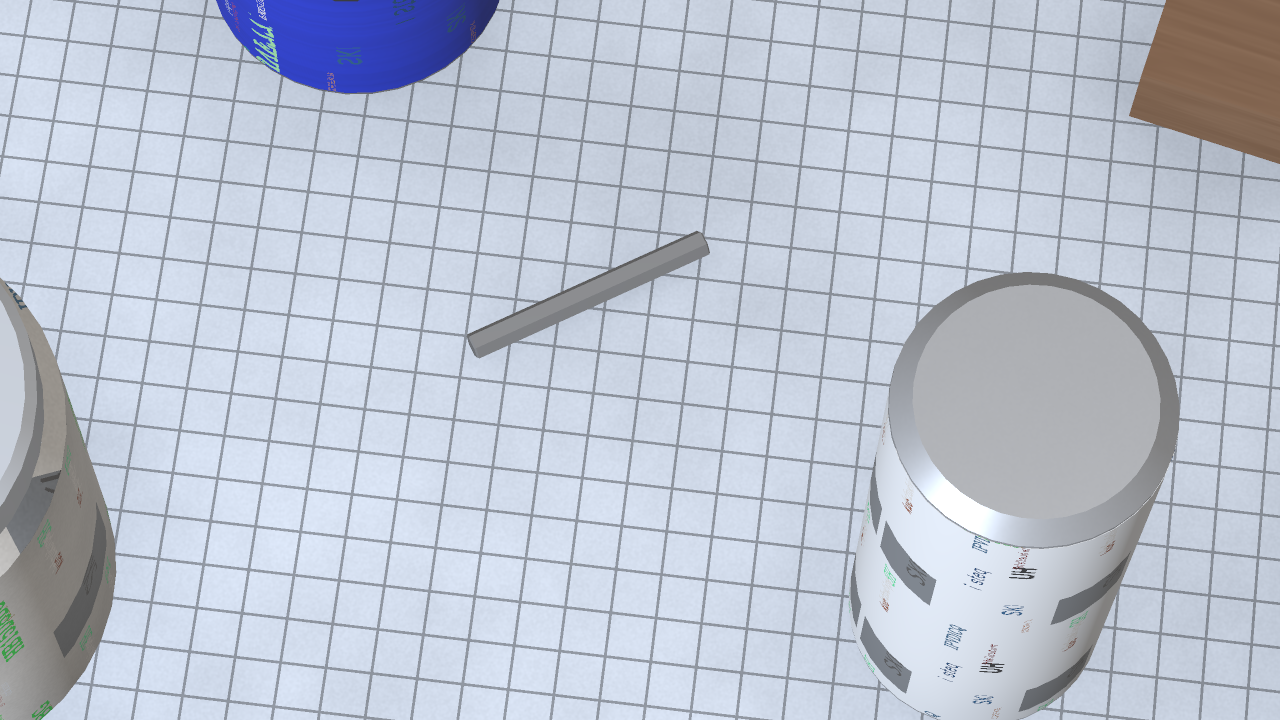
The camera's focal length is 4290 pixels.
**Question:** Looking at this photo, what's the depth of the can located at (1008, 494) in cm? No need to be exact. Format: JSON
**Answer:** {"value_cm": 77}

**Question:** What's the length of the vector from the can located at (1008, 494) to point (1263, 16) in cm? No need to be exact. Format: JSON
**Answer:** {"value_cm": 20}

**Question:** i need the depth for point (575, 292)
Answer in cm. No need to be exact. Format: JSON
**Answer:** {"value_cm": 92}

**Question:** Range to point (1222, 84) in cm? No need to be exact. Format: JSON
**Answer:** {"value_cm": 92}

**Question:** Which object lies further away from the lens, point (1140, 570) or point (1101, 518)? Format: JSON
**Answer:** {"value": "point (1140, 570)"}

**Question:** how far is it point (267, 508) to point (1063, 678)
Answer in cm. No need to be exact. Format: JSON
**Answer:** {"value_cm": 17}

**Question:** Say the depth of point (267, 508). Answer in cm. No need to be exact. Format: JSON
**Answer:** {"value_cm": 91}

